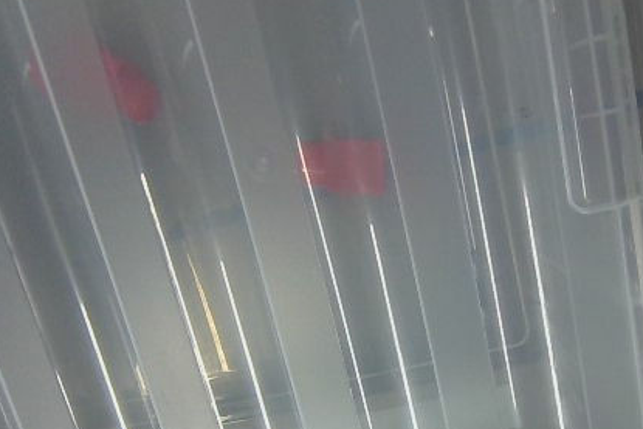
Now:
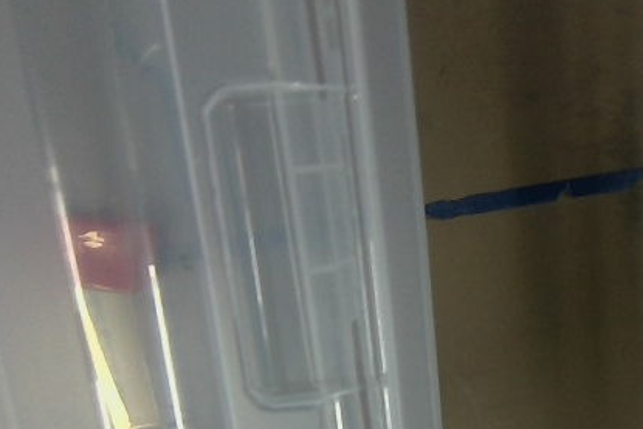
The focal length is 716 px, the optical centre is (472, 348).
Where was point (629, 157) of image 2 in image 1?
out of view
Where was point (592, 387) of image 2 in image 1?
out of view
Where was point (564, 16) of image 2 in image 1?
out of view
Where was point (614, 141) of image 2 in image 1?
out of view
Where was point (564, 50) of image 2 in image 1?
out of view
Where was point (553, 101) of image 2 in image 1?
out of view
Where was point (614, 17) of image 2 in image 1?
out of view
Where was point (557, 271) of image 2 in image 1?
out of view
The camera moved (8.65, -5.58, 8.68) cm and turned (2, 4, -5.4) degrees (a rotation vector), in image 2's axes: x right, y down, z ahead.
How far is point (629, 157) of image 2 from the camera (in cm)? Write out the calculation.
Same point in image 1: out of view, so can't triangulate
Depth by eye ≈ 37.3 cm
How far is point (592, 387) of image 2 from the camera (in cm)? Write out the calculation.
Same point in image 1: out of view, so can't triangulate
Depth by eye ≈ 40.5 cm
